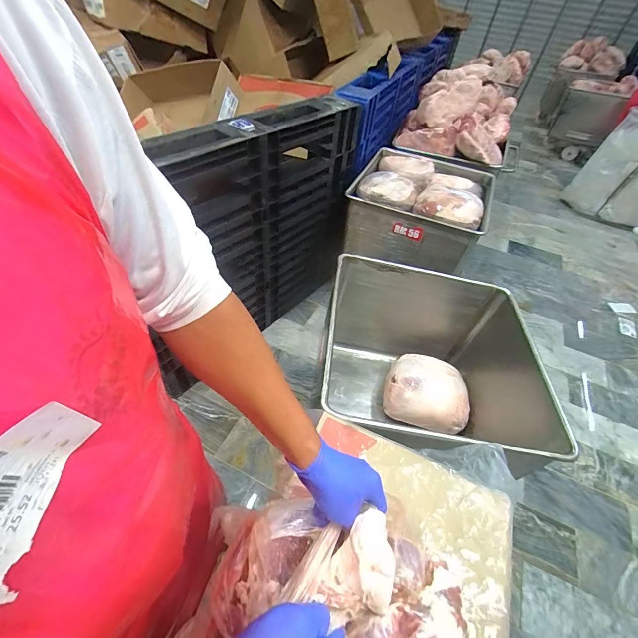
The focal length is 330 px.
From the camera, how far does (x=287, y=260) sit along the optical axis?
1653 millimetres

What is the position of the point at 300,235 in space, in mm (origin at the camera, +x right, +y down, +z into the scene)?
(-89, -410, 1646)

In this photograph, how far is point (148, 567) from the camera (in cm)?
32.6

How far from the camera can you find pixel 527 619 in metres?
1.051

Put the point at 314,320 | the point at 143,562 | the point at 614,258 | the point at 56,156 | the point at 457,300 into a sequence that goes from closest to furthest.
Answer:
1. the point at 56,156
2. the point at 143,562
3. the point at 457,300
4. the point at 314,320
5. the point at 614,258

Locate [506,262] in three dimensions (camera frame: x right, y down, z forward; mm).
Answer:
(1258, -377, 2233)

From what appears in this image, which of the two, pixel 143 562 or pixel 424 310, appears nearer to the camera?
pixel 143 562

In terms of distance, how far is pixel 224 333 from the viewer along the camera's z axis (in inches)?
13.92

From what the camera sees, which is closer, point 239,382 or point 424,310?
point 239,382

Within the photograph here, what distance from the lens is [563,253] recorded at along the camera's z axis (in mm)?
2270

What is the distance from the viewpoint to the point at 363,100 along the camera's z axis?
60.11 inches

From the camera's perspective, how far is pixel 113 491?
23.0cm

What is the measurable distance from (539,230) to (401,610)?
8.718 feet

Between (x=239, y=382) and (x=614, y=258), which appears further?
(x=614, y=258)

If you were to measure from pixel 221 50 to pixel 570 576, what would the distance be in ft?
10.316

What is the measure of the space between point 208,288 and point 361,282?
38.36 inches

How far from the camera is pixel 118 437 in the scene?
224 millimetres

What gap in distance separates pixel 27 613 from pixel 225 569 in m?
0.314

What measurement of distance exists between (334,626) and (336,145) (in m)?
1.541

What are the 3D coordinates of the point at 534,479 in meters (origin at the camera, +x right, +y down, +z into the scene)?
(0.866, 0.648, 1.342)

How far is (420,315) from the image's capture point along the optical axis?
134.5 centimetres

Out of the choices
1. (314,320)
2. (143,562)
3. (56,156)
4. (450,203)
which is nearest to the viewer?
(56,156)

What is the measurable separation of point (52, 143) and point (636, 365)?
232.4cm
